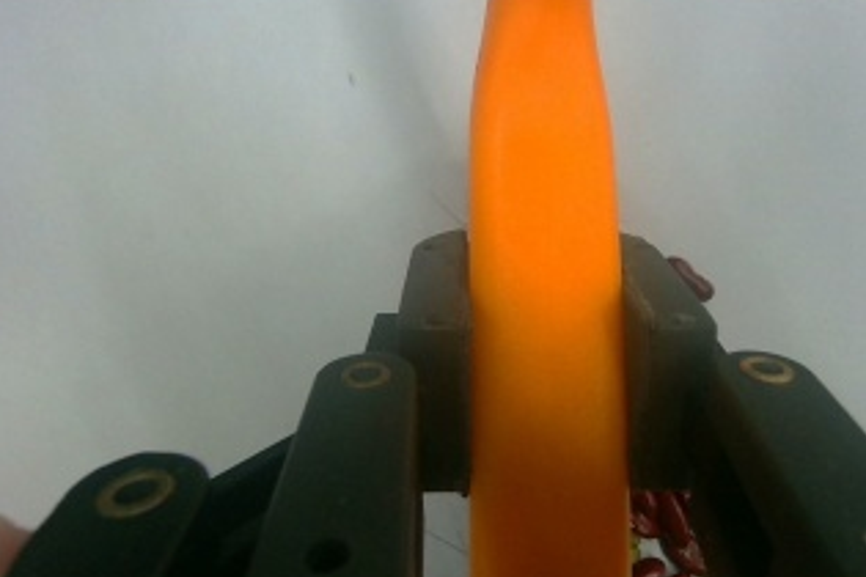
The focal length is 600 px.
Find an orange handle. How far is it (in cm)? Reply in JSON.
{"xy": [548, 482], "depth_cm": 8.2}
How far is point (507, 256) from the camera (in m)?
0.088
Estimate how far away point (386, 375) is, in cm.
7.4
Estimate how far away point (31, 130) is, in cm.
16.9
